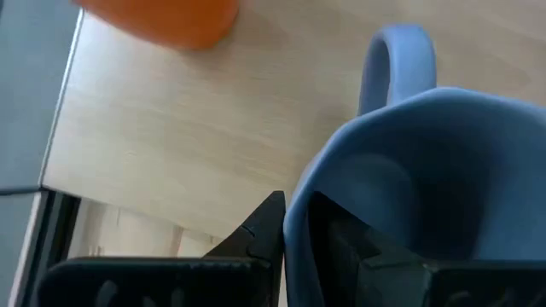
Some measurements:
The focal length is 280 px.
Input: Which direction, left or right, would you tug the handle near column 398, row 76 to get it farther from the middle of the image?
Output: right
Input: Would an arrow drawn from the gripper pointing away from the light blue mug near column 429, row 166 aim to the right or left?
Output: left
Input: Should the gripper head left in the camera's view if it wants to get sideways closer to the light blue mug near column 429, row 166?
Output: no
